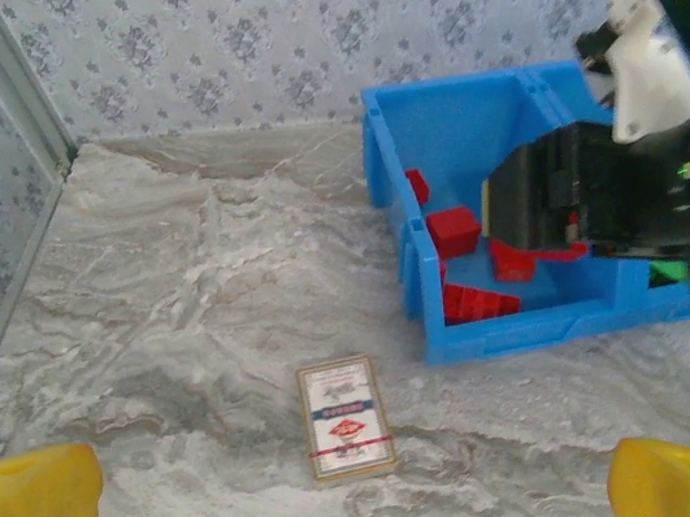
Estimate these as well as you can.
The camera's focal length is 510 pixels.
Q1. Which sits in front relative to the camera, the small printed card at <345, 416> or the point at <636, 91>?
(A) the small printed card at <345, 416> (B) the point at <636, 91>
A1. B

Q2. The point at <446, 290> closer than 12 inches to the lens?
(A) No (B) Yes
A2. A

Q3. what depth is the point at <673, 507> at
(A) 1.4 inches (B) 2.9 inches
A3. B

Q4. In this picture, how far from the camera is the point at <174, 376>?
(A) 4.6 inches (B) 8.6 inches (C) 16.3 inches
A4. C

Q5. Which has more distance from the camera: the point at <491, 302> or the point at <356, 114>?
(A) the point at <356, 114> (B) the point at <491, 302>
A5. A

